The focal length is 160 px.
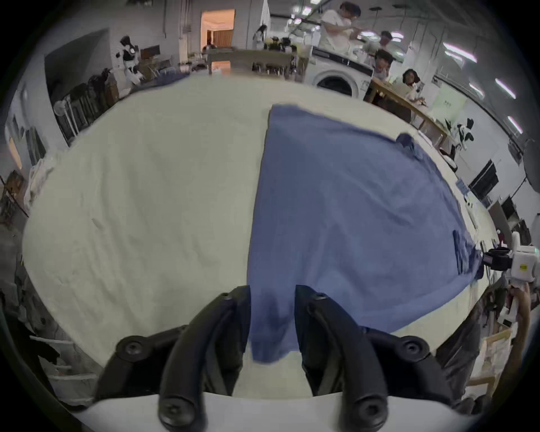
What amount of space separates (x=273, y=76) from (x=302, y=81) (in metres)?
0.501

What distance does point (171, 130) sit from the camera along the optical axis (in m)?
0.263

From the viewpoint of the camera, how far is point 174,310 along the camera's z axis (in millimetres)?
125

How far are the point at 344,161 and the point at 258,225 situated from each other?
0.214 meters

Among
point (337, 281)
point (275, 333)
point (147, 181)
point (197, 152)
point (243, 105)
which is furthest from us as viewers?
point (243, 105)

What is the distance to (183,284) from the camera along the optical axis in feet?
0.462

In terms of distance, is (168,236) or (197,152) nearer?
(168,236)

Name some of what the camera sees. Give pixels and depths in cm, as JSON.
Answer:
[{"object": "shirt", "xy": [350, 218], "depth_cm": 20.4}]

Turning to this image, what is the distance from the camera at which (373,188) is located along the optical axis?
24.5 cm

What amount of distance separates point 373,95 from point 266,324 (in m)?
1.849

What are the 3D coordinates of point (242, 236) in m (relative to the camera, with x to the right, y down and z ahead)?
(-0.031, 0.022, 0.175)

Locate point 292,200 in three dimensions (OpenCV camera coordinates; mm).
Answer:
(29, -22, 208)

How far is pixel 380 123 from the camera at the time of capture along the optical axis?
50.8 cm

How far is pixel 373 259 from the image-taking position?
0.177 metres

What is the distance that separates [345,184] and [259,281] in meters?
0.196

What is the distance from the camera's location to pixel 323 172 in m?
0.244

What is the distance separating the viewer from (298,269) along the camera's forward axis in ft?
0.539

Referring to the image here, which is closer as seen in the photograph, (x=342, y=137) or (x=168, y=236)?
(x=168, y=236)
